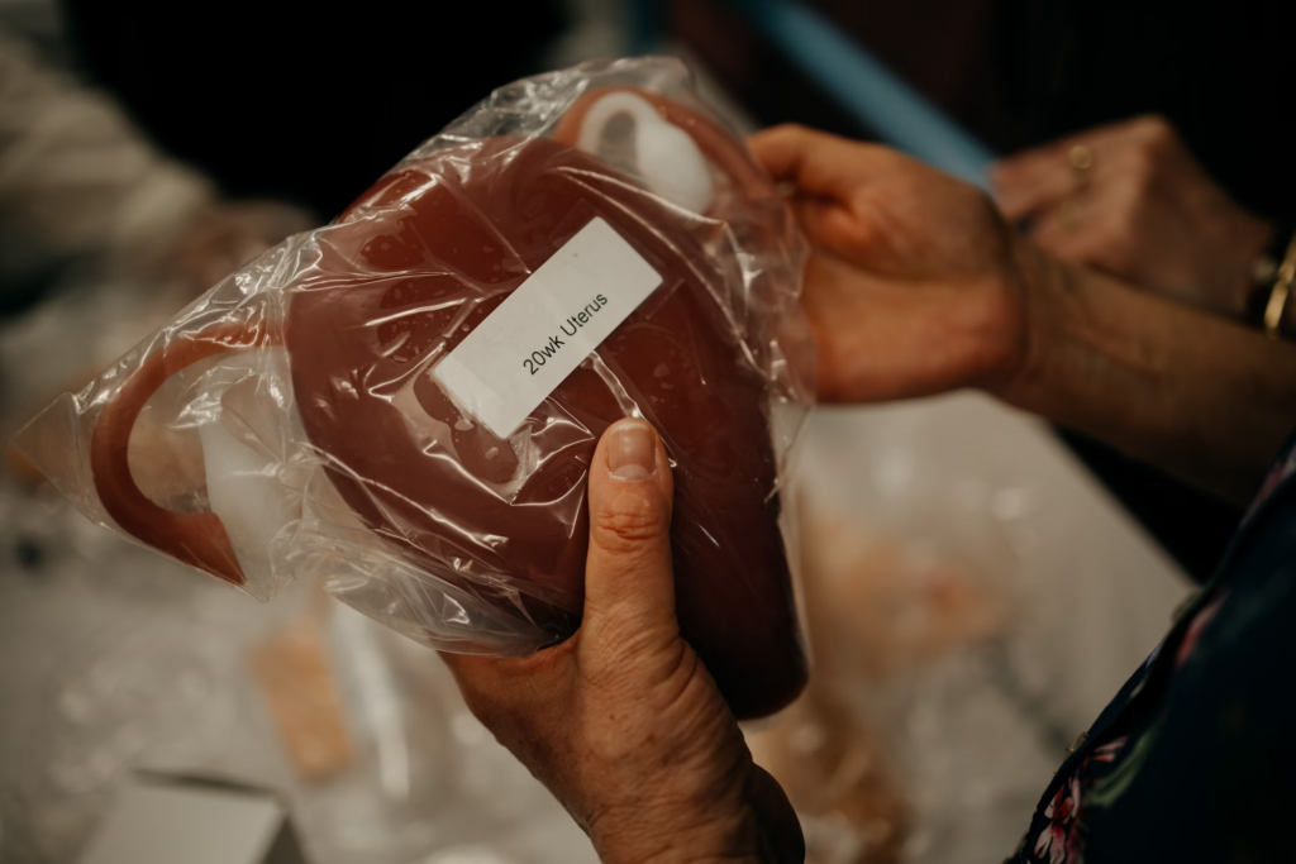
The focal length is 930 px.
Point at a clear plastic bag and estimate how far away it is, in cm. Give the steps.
Pixel: (472, 382)
Endpoints: (57, 480), (796, 311)
Size in pixels = sqrt((796 - 57)**2 + (480 - 311)**2) = 758 px
True size ~ 20.9 cm
Depth = focal length * true size / size in pixels = 930 * 20.9 / 758 = 25.6 cm
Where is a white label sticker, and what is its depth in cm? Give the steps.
Pixel: (547, 327)
Endpoints: (465, 407), (630, 247)
Size in pixels = sqrt((630 - 465)**2 + (407 - 247)**2) = 230 px
True size ~ 6.1 cm
Depth = focal length * true size / size in pixels = 930 * 6.1 / 230 = 24.7 cm
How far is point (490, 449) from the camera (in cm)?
24.2
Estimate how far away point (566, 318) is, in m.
0.25
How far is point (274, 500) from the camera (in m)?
0.25
